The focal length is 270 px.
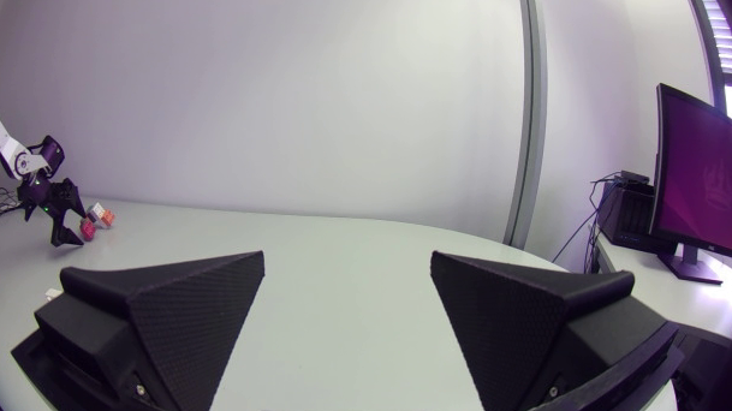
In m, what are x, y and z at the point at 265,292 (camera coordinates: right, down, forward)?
(-0.154, 0.137, 0.390)

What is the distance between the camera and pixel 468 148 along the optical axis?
0.823 metres

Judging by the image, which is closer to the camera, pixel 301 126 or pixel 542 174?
pixel 301 126

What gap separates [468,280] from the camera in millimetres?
85

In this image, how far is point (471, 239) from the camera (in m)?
0.685

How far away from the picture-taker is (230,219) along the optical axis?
67.4 cm

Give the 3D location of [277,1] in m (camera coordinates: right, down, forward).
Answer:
(-0.254, -0.593, 0.606)

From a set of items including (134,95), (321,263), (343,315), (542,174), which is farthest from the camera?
(542,174)

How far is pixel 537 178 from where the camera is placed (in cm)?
61.0

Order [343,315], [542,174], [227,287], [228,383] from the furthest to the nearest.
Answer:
[542,174]
[343,315]
[228,383]
[227,287]

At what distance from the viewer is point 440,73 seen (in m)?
0.744

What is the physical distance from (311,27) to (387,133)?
0.388 metres

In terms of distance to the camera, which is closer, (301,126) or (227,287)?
(227,287)

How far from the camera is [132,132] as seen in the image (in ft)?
2.064

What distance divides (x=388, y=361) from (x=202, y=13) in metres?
0.968

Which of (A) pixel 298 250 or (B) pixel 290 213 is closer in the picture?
(A) pixel 298 250

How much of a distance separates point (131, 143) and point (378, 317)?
2.961 ft

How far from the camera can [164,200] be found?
711 mm

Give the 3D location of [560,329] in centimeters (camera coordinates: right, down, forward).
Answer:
(4.3, 2.8, 4.5)

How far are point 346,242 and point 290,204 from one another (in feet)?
0.835

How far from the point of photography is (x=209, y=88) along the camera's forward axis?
0.649 metres

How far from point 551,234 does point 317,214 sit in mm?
945

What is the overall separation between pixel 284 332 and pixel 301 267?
181 mm
